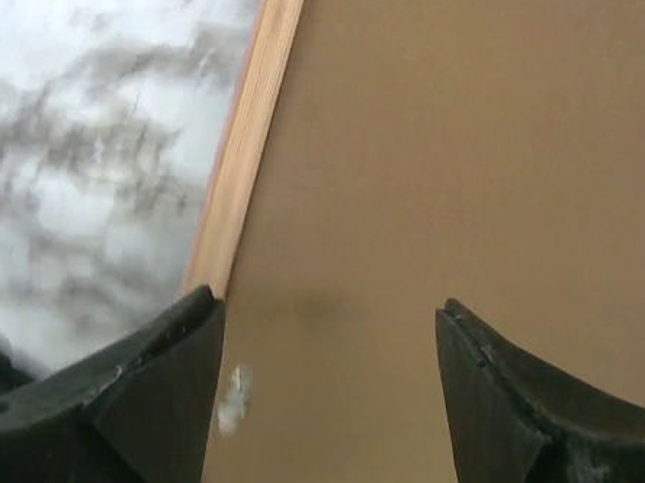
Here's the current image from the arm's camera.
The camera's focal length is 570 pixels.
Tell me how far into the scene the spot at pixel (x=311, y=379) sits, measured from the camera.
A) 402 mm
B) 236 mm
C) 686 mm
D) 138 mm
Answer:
B) 236 mm
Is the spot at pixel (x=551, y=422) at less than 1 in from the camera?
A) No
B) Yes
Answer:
A) No
